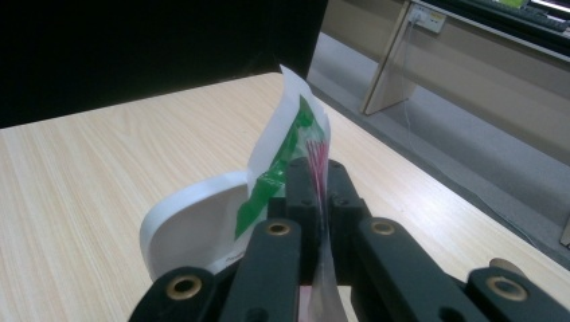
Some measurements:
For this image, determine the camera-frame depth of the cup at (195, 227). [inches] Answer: 5.9 in
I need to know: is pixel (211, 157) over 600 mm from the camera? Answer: no
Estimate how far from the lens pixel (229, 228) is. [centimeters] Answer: 17.2 cm
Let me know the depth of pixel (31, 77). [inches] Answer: 26.6 in
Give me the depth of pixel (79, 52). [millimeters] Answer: 719 mm
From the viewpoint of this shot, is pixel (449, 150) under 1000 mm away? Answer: no
